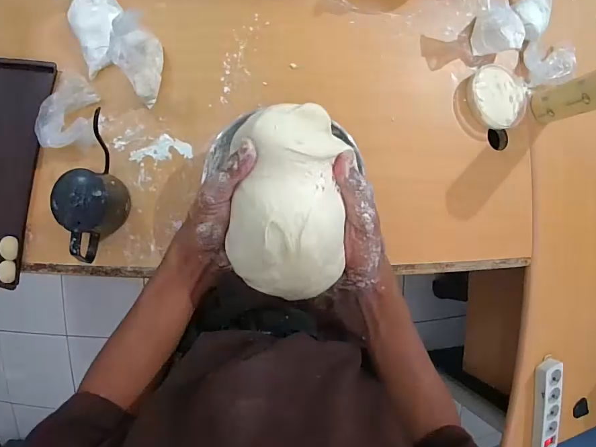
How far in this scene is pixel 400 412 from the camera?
0.37m

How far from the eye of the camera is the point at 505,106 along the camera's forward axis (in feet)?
2.22

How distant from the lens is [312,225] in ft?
1.05

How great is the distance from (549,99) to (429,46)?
0.26 m

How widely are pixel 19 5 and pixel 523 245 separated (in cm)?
100.8

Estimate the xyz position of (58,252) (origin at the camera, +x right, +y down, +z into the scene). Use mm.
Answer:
(-374, 48, 570)

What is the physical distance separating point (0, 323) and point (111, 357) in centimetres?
124.2

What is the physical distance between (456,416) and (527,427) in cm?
55.3

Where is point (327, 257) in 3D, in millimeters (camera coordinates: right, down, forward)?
(24, 28, 337)

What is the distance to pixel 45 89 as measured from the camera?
0.55 metres

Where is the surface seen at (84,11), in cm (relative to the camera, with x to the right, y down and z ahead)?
(-33.1, -33.3, 52.4)

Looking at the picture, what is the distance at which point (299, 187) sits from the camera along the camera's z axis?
0.32 meters

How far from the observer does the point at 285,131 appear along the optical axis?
0.32 metres

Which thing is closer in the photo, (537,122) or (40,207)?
(40,207)

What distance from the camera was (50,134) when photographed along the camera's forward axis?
51.5 centimetres

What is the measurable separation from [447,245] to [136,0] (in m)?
0.68

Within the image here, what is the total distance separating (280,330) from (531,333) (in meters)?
0.61

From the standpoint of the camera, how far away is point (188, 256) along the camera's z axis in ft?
1.23

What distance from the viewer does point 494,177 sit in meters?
0.70
